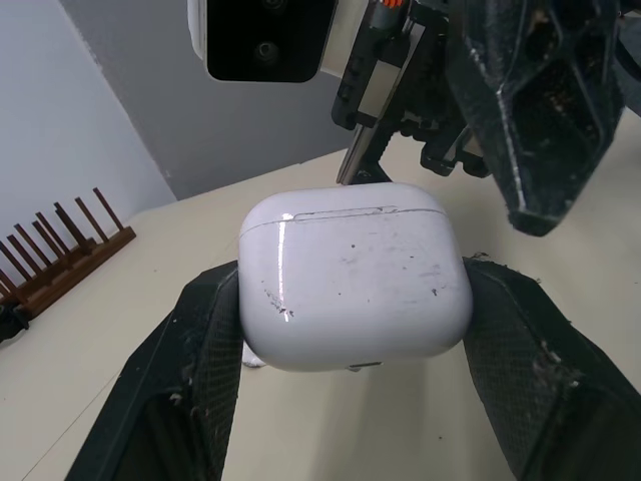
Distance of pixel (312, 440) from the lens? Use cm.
17.5 cm, roughly.

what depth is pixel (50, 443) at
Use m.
0.254 m.

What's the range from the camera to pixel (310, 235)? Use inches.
I'd say 3.4 in.

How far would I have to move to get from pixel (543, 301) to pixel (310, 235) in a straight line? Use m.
They're about 0.047 m apart.

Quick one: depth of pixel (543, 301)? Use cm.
Roughly 7.0 cm.

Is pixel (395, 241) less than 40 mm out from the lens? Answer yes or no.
No.

